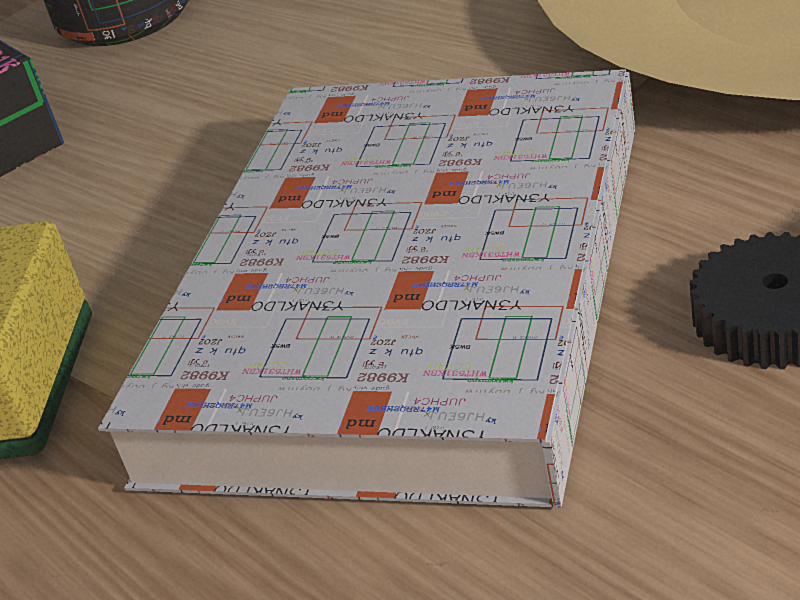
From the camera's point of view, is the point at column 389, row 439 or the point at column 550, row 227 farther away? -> the point at column 550, row 227
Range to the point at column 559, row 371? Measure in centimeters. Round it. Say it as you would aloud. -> thirty-five centimetres
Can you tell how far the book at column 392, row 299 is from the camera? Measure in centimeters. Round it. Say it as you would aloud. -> thirty-eight centimetres
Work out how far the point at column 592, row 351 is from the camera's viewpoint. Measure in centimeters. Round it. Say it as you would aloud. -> thirty-nine centimetres
